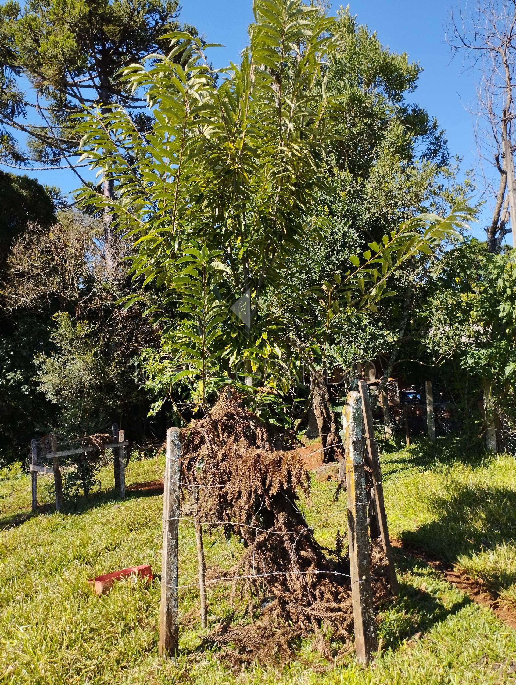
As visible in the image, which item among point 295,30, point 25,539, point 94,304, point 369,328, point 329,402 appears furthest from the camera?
point 94,304

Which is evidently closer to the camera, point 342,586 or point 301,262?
point 342,586

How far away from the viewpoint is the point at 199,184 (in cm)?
315

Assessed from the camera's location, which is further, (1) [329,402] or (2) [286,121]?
(1) [329,402]

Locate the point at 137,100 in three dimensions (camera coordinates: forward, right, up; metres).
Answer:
(15.25, -3.92, 7.87)

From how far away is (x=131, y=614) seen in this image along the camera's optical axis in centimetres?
368

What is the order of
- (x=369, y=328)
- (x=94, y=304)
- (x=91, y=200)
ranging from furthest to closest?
(x=94, y=304) > (x=369, y=328) > (x=91, y=200)

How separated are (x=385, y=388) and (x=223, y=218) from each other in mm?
9988

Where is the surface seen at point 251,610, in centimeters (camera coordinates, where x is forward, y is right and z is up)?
(329, -4, -188)

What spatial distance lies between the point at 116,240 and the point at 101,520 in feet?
30.1

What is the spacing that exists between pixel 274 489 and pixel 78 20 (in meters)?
15.2

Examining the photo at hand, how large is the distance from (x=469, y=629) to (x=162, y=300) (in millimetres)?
3266

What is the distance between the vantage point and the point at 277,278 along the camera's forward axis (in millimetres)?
3512

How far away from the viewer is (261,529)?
3.13 metres

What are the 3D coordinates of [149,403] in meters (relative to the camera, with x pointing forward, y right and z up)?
(14.75, -3.41, -1.93)

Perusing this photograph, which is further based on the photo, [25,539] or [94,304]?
[94,304]

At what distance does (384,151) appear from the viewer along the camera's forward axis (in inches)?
375

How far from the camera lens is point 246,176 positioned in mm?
2990

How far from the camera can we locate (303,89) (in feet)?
9.86

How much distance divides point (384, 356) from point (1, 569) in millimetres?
10620

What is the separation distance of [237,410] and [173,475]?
0.60m

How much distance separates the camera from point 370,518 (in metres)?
4.00

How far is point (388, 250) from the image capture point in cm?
282
